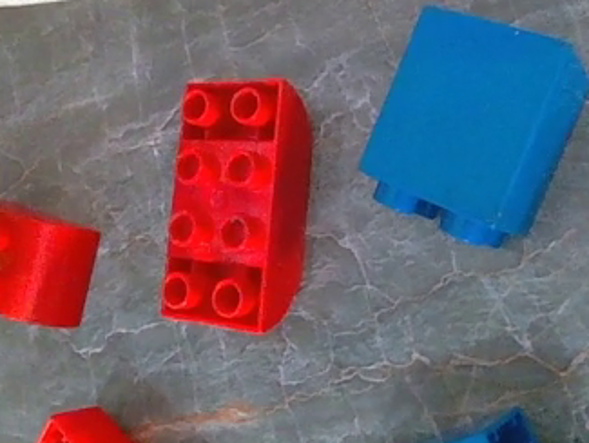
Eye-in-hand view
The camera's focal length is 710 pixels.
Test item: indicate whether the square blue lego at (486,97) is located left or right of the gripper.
Right
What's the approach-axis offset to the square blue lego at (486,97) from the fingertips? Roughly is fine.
6 centimeters
